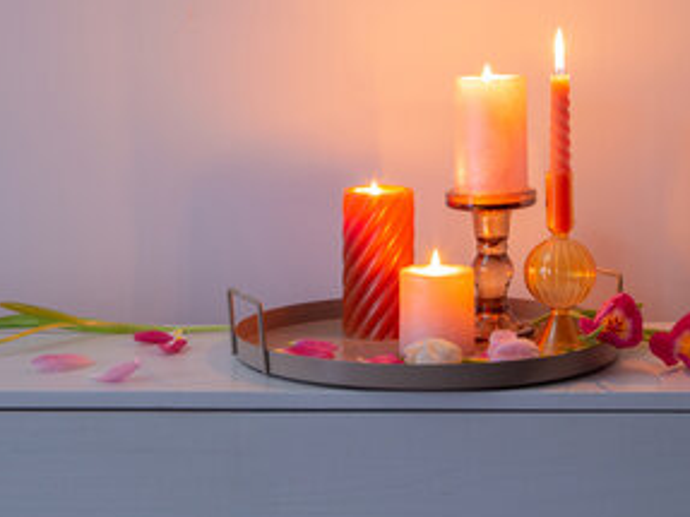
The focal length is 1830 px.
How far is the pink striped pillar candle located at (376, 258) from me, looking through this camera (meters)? It's about 1.865 meters away.
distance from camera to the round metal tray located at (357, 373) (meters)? Somewhere near 1.681 meters.
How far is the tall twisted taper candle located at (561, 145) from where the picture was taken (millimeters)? The depth is 1833 millimeters.
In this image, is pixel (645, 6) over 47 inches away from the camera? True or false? True
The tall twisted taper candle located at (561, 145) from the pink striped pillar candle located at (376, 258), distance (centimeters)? About 21.9 centimeters.
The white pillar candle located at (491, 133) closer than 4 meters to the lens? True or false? True
